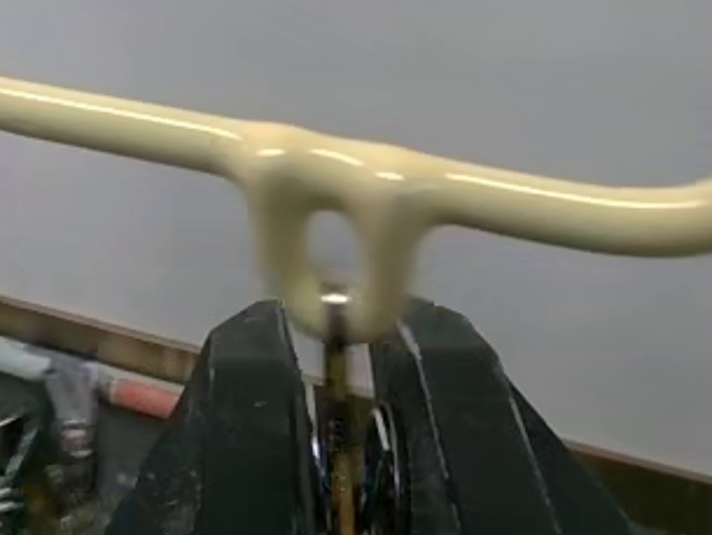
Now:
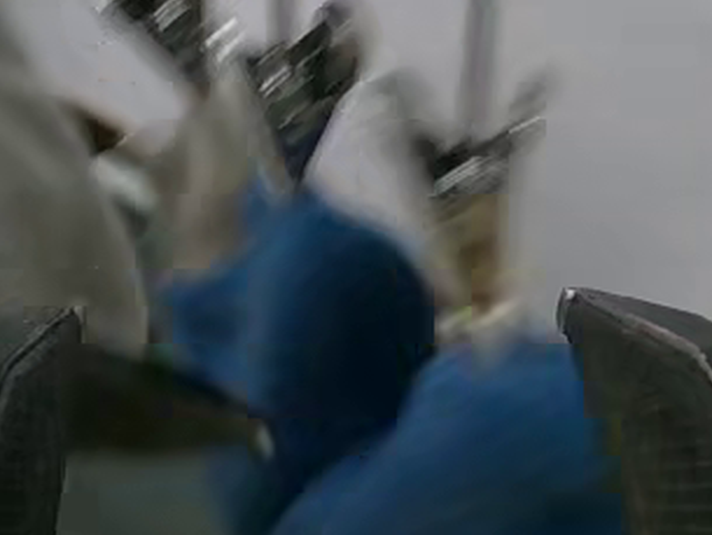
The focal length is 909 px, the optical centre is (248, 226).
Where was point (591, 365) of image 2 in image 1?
on the gripper
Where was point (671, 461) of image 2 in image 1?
on the gripper
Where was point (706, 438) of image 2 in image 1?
on the gripper
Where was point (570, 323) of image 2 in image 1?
on the gripper
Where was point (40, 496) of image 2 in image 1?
on the gripper
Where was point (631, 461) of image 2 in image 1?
on the gripper
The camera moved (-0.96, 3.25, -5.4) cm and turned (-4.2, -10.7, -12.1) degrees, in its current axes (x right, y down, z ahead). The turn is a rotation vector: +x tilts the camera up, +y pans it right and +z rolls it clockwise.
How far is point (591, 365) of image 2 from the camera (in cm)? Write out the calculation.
In image 1: it moves with the camera, so can't triangulate
Depth ≈ 10.1 cm
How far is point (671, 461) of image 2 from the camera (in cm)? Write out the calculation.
In image 1: it moves with the camera, so can't triangulate
Depth ≈ 8.2 cm
